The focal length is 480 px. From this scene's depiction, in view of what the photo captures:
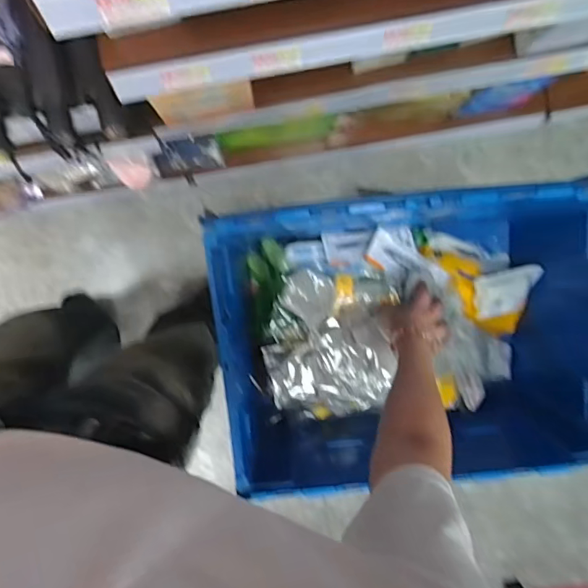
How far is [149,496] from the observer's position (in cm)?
30.0

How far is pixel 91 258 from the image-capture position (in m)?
1.356

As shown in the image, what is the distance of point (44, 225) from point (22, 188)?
183mm

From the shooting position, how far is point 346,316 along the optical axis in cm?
75.5

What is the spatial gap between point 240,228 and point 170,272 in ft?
2.554

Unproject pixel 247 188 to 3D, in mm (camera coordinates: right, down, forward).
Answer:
(-127, -279, 1308)

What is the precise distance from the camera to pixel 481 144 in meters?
1.221

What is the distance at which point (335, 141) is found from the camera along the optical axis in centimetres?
123.1

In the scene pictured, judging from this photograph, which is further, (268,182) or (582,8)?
(268,182)

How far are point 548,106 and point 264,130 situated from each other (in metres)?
0.646

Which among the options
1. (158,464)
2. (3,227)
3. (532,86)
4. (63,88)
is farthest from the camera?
(3,227)

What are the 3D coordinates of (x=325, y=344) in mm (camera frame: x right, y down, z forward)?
(49, 81, 753)

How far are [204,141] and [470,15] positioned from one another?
1.996 feet

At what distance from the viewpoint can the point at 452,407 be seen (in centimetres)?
85.2

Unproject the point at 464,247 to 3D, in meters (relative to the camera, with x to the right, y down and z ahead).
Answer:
(0.321, -0.087, 0.924)

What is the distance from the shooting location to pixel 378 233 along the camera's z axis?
82.2cm

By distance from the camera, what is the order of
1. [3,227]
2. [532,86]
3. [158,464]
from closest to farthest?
[158,464], [532,86], [3,227]

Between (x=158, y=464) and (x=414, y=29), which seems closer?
(x=158, y=464)

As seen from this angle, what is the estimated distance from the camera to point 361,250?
0.826 metres

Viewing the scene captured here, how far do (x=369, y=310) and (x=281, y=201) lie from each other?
67.2cm

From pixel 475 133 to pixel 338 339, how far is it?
731 millimetres

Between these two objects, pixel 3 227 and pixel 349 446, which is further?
pixel 3 227

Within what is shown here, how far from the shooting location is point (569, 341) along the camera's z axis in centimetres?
80.9
